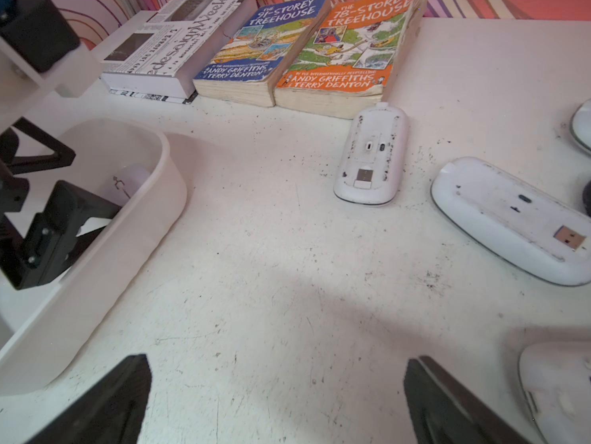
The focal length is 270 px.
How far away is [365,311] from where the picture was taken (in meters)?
0.206

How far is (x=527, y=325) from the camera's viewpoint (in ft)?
0.613

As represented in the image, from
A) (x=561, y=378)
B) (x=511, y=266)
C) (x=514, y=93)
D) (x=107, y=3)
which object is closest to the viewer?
(x=561, y=378)

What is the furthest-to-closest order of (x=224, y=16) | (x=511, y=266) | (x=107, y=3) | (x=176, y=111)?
(x=107, y=3) → (x=224, y=16) → (x=176, y=111) → (x=511, y=266)

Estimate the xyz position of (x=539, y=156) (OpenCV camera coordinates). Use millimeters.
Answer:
(217, -55, 249)

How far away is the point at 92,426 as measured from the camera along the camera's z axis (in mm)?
70

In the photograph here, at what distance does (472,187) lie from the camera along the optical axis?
0.708 feet

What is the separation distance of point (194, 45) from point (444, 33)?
0.349 meters

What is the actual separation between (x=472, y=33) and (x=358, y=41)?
6.00 inches

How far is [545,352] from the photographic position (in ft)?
0.527

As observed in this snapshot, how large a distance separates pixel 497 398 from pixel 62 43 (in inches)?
13.11

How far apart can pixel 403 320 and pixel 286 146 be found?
8.09 inches

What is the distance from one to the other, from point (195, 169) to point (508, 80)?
363mm

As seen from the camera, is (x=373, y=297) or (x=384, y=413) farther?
(x=373, y=297)

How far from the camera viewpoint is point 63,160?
9.74 inches

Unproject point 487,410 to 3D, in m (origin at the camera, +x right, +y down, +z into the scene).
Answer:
(0.045, 0.041, 0.066)

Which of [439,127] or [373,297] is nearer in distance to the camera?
[373,297]

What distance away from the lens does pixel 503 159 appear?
0.832ft

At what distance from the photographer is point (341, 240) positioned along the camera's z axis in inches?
9.42

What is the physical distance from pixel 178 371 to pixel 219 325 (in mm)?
43

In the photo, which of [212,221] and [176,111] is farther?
[176,111]

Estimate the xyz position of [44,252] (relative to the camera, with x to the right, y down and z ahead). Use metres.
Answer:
(-0.170, 0.019, 0.171)

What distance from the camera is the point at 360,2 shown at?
0.385 m
